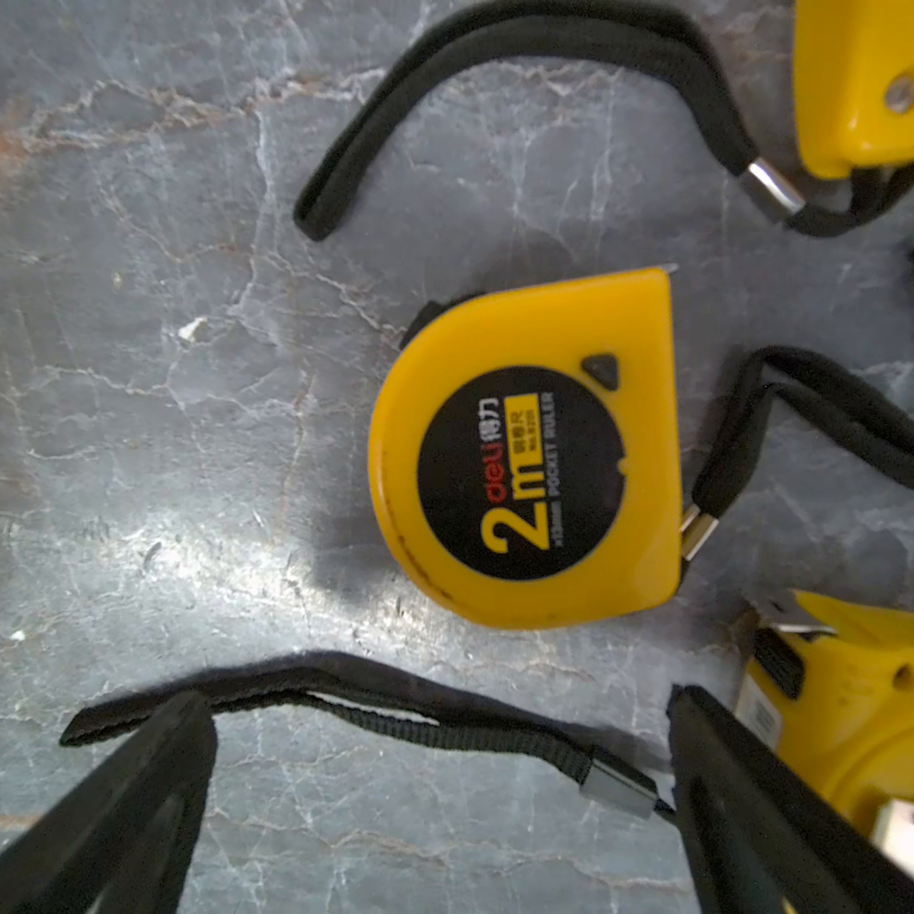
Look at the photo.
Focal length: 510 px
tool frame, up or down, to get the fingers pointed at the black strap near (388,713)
down

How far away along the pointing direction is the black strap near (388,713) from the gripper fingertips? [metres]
0.025 metres

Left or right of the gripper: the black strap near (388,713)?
left

